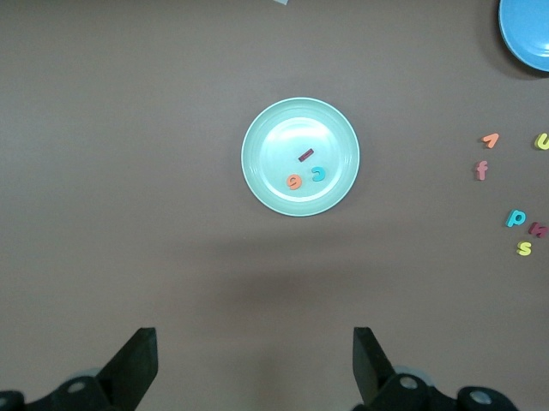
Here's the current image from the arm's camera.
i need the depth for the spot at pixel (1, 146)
59.3 cm
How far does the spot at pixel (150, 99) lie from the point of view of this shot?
57.4 cm
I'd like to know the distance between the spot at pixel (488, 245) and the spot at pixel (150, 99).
65.1 cm
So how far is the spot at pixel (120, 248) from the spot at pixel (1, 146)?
27.8 cm
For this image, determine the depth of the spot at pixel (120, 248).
61.3 cm
